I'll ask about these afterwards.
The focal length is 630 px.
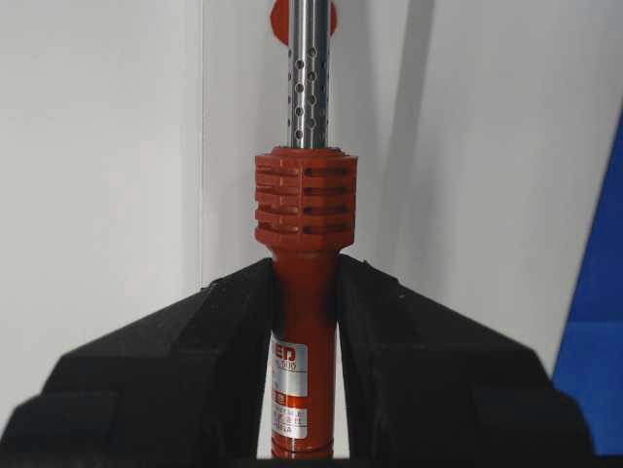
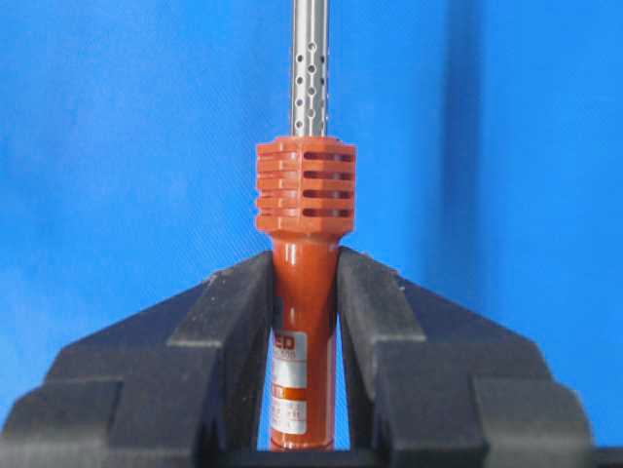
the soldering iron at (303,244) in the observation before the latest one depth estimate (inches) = 5.8
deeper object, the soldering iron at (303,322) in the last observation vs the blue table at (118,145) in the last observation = blue table
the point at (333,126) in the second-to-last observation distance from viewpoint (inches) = 8.0
